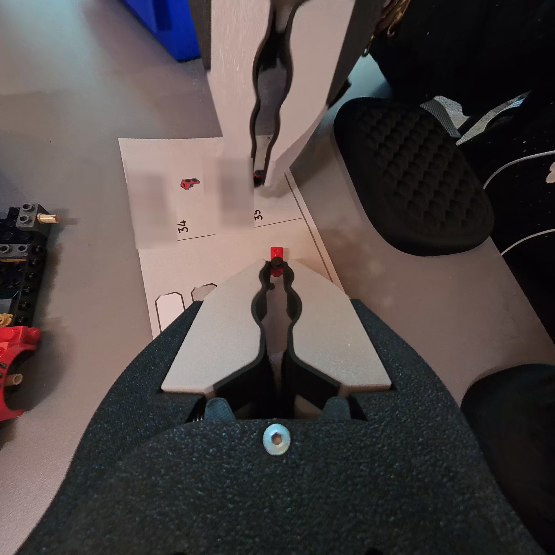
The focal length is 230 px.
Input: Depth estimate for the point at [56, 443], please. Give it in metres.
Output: Approximately 0.109 metres.
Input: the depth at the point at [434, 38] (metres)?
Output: Approximately 0.219 metres.
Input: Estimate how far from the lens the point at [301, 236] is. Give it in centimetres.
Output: Approximately 18.2 centimetres.
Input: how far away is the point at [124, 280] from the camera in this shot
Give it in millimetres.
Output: Approximately 144 millimetres.
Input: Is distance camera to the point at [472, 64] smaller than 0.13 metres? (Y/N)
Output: N.
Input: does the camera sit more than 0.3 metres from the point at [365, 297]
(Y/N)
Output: N.
